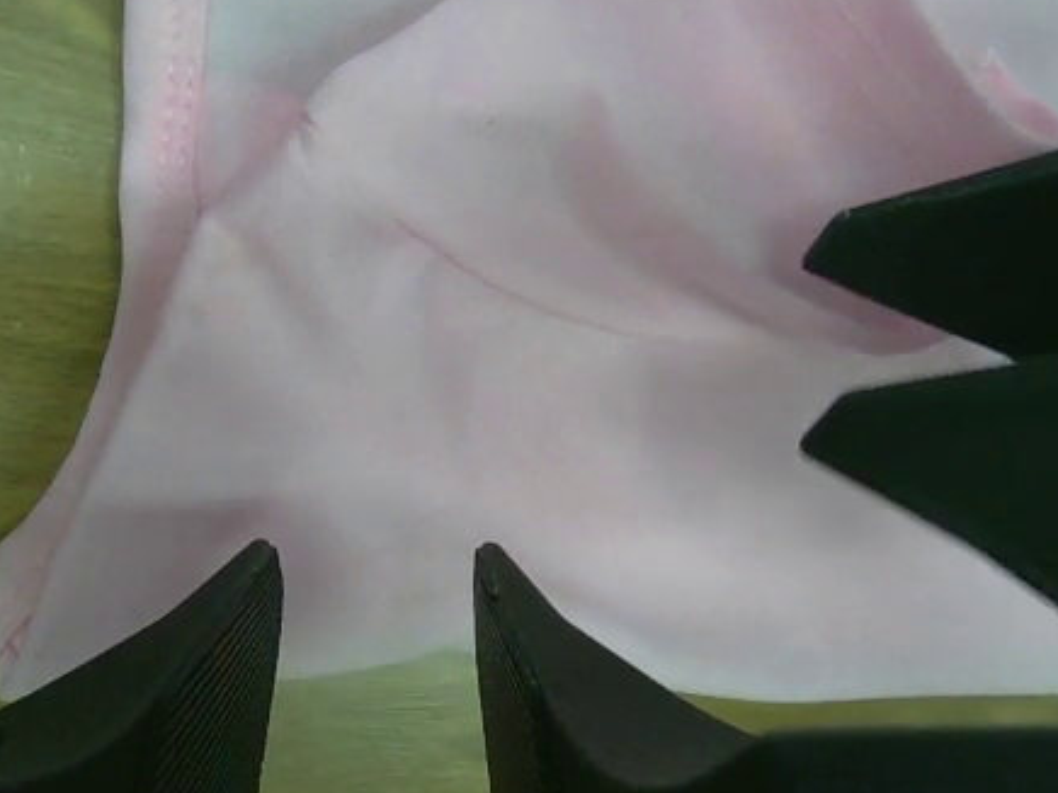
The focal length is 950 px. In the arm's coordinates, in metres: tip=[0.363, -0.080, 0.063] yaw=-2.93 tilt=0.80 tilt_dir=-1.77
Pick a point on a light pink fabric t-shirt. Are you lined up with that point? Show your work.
Light pink fabric t-shirt: pixel (498, 129)
Going straight down, the gripper lands at: (303, 512)
Gap right in the image ~ 0.037 m
Gap up in the image ~ 0.072 m
Image right, in the arm's axes = (cos(yaw), sin(yaw)) = (cos(-2.93), sin(-2.93)) = (-0.978, -0.210)
Image up, in the arm's axes = (-sin(yaw), cos(yaw)) = (0.210, -0.978)
Move = gap right * image right + gap up * image up = 0.037 * (-0.978, -0.210) + 0.072 * (0.210, -0.978) = (-0.021, -0.078) m
Target = tip + move = (0.363, -0.080) + (-0.021, -0.078) = (0.342, -0.158) m
Length of the move = sqrt((-0.021)**2 + (-0.078)**2) = 0.081 m
Lined up (within 0.02 m)? 0.081 >= 0.02, so no
